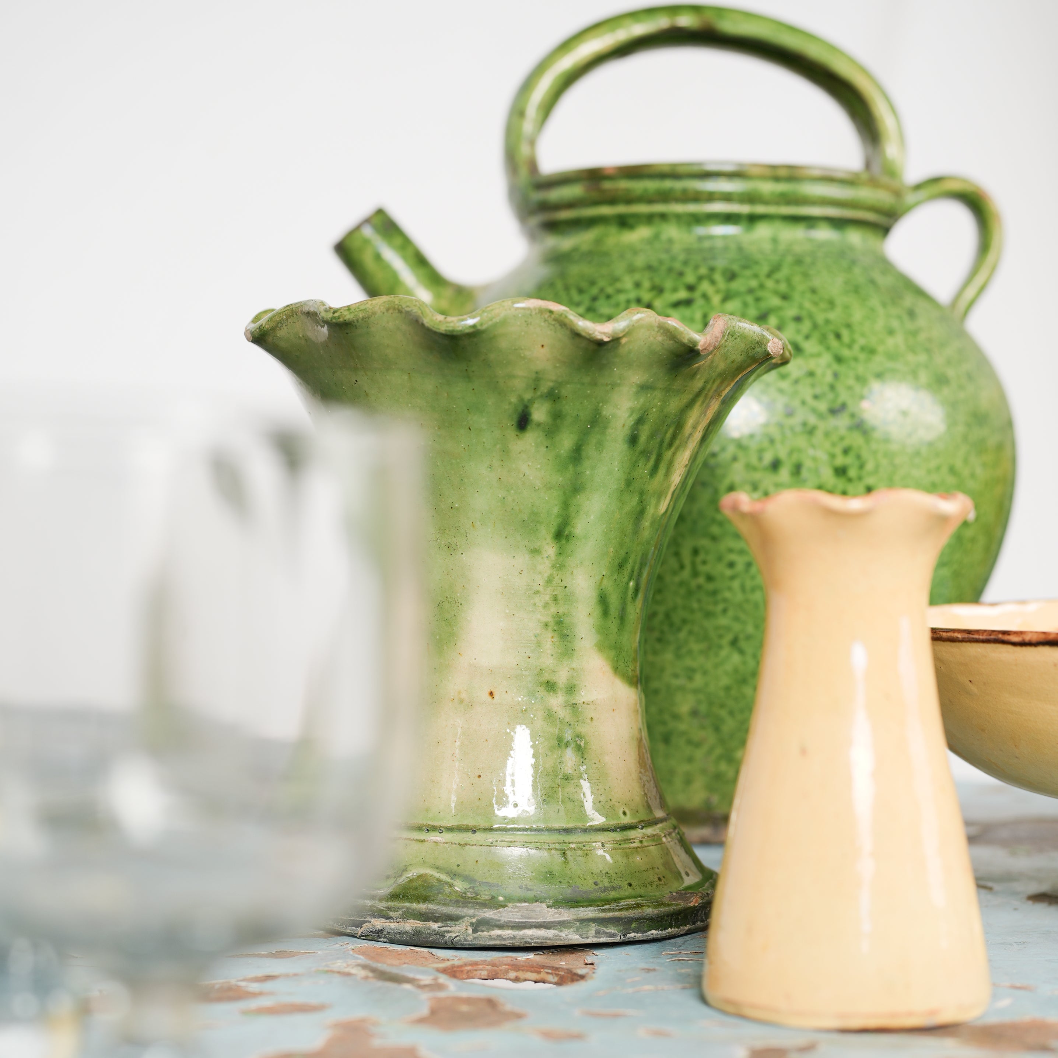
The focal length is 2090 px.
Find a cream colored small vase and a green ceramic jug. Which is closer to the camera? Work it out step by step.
Cream colored small vase: at (848, 781), depth ≈ 58.9 cm
Green ceramic jug: at (782, 278), depth ≈ 83.8 cm
Comparison: 58.9 < 83.8
Closer to the camera: cream colored small vase
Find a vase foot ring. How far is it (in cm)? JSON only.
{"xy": [525, 921], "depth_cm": 66.3}
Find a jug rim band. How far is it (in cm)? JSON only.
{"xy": [714, 194], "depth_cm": 85.2}
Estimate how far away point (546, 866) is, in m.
0.677
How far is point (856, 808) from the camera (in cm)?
58.7
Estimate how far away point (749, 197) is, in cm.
85.3
